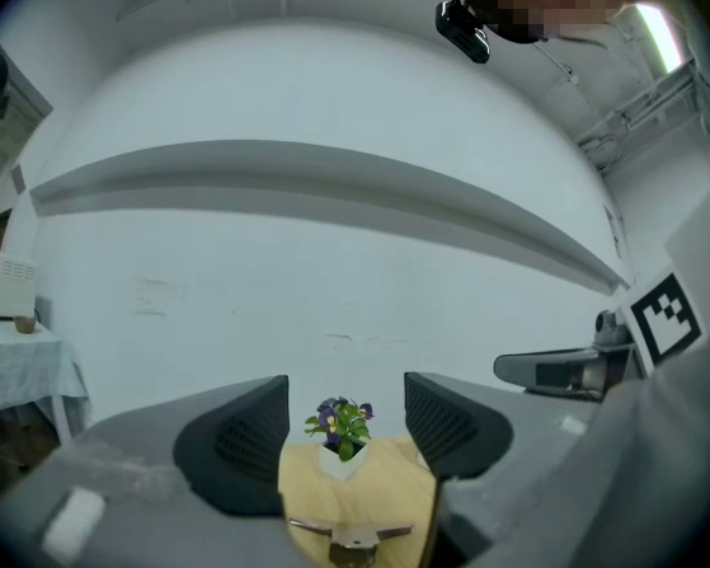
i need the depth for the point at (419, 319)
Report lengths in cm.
58.3 centimetres.
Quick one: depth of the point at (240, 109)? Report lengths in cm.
40.4 centimetres.
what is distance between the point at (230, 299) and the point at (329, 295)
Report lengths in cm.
28.6 centimetres.
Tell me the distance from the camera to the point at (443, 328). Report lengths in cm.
59.6 centimetres.
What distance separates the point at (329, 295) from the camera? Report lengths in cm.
53.9 centimetres.
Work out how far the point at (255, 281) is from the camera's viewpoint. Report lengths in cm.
50.2 centimetres.
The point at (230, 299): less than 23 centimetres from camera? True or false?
False.
